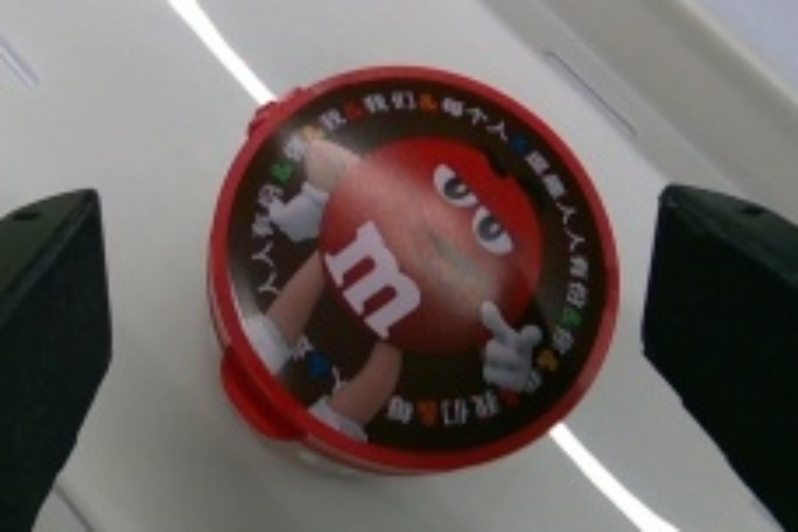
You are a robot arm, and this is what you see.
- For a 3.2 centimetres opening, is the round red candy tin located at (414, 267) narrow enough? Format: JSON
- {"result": false}
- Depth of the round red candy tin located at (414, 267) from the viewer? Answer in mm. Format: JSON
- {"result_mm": 114}
